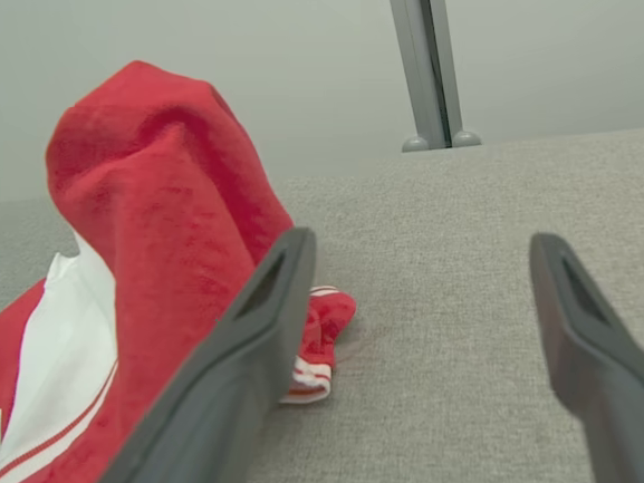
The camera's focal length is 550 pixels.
**Question:** Is the spot at (13, 268) located more distant from the camera compared to the spot at (87, 133)? (yes/no)
**Answer:** yes

**Question:** Is the spot at (406, 340) located more distant from the camera compared to the spot at (194, 239)? (yes/no)
**Answer:** yes

**Question:** Is the spot at (371, 230) located more distant from the camera compared to the spot at (473, 138)? (yes/no)
**Answer:** no

